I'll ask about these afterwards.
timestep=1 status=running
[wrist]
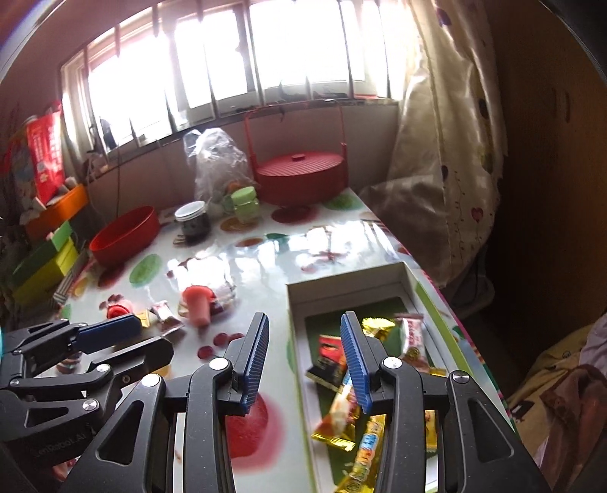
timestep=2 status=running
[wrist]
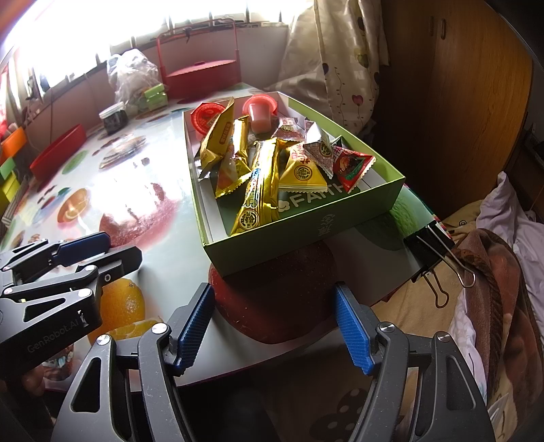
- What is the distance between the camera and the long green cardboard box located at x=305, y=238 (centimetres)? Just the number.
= 13.2
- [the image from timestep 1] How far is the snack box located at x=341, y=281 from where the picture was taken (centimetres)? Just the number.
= 26.8
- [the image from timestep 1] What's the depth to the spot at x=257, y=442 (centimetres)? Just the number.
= 15.7
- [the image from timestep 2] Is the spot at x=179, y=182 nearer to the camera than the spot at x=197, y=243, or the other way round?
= spot at x=197, y=243
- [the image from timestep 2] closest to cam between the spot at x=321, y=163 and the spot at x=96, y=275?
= spot at x=96, y=275
